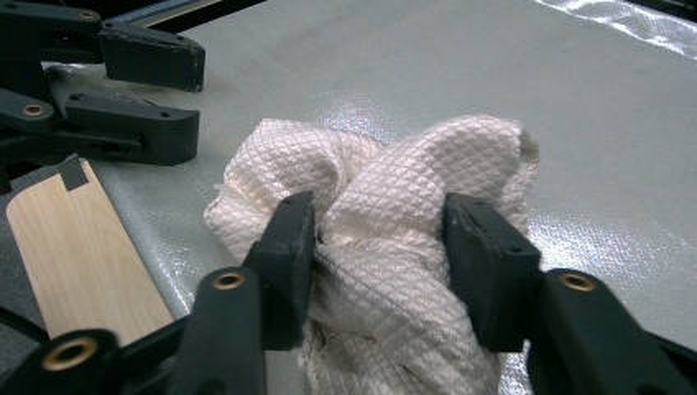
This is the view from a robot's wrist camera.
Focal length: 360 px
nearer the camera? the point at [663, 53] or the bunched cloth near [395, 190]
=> bunched cloth near [395, 190]
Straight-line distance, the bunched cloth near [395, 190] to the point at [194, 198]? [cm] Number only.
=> 9.5
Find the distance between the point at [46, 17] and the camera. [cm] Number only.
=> 14.0
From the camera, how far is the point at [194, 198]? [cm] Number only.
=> 15.0
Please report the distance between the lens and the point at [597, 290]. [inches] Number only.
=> 2.5
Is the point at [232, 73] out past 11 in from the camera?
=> no
